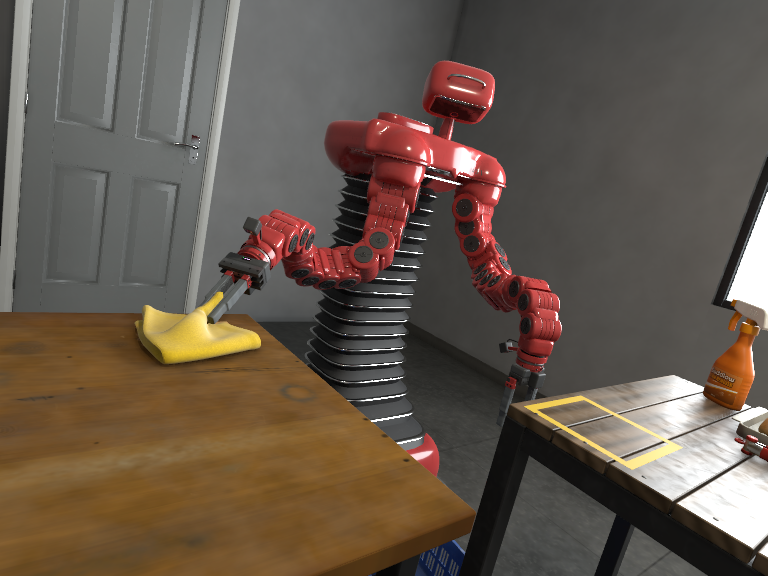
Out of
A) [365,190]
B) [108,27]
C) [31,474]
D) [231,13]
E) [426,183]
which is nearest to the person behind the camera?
[31,474]

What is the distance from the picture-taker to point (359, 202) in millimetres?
1528

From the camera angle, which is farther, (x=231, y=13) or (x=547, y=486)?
(x=231, y=13)

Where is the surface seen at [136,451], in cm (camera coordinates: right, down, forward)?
(-23.6, 15.6, 46.3)

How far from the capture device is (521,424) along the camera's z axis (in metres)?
0.768

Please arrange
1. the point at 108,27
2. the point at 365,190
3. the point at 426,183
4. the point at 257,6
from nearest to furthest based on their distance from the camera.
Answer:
the point at 365,190
the point at 426,183
the point at 108,27
the point at 257,6

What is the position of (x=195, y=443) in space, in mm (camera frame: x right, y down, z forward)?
(-192, 159, 496)

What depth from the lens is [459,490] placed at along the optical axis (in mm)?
1845

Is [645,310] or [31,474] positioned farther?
[645,310]

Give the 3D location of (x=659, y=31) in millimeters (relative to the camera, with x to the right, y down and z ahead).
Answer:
(1374, -1280, 2424)

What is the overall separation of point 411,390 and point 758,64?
219.7 cm

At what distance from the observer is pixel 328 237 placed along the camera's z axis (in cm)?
336.0

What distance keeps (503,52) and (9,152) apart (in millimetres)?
2794

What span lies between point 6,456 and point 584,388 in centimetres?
267.1

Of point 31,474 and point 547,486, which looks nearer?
point 31,474

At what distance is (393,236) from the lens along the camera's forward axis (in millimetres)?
1292

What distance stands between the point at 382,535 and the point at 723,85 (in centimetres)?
260.8

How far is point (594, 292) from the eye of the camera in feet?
8.615

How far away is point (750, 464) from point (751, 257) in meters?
1.788

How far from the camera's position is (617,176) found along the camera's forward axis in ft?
8.385

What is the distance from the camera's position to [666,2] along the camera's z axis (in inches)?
94.65

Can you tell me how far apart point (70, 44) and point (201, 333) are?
2153 millimetres

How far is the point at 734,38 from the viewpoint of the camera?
7.137ft
